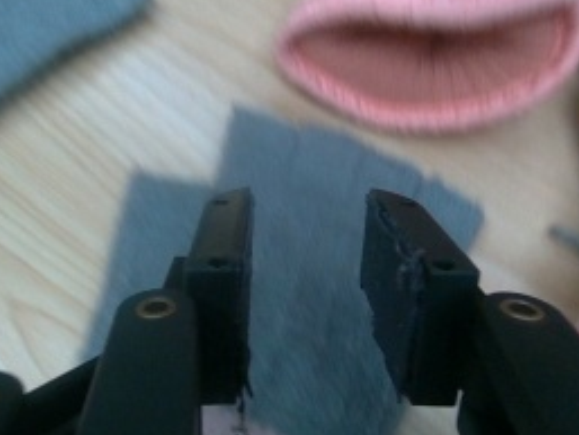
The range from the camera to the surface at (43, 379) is 5.6 in.
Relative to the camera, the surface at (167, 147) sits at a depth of 6.9 in.
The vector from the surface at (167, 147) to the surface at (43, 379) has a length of 3.4 in.
